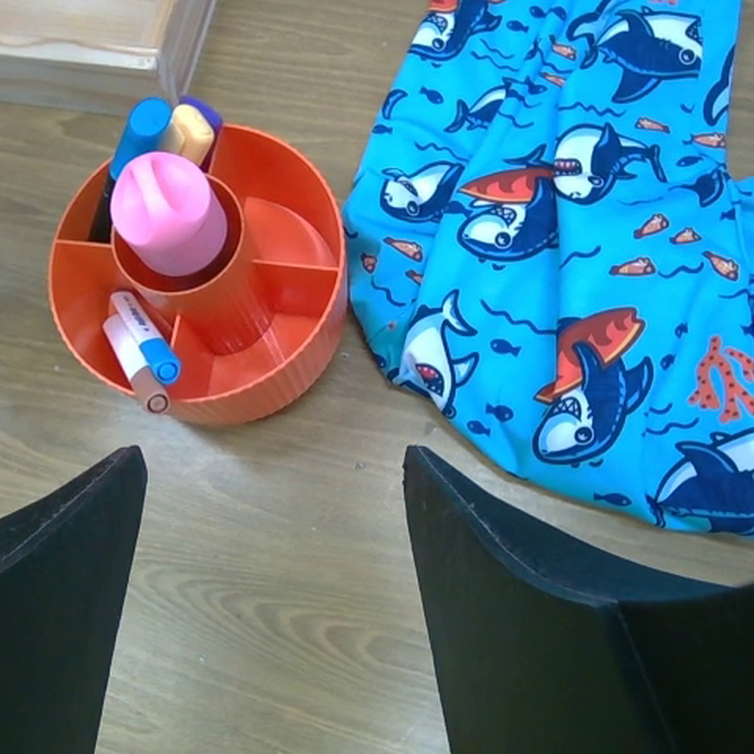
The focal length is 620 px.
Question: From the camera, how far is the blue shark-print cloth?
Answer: 0.330 m

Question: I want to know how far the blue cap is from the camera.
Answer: 0.273 m

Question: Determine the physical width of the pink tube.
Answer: 0.051 m

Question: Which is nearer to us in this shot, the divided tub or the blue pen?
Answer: The blue pen

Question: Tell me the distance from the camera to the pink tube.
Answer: 0.237 m

